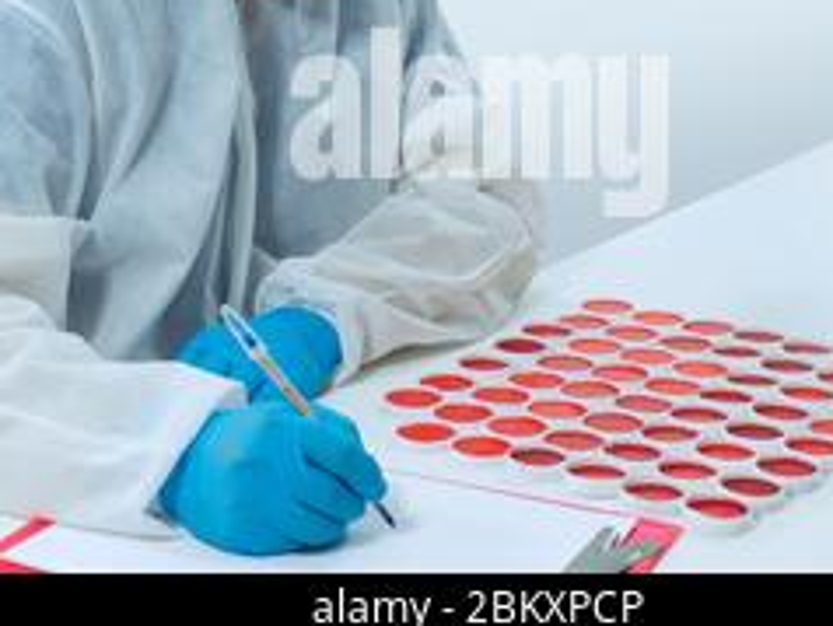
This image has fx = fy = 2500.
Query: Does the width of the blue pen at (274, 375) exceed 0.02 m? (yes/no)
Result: No
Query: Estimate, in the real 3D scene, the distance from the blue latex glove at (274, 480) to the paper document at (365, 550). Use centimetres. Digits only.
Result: 6.3
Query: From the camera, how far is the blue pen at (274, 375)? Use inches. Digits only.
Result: 48.4
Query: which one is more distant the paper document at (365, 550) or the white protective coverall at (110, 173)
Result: white protective coverall
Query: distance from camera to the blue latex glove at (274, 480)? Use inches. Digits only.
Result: 45.5
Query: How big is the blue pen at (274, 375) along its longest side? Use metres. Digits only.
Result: 0.147
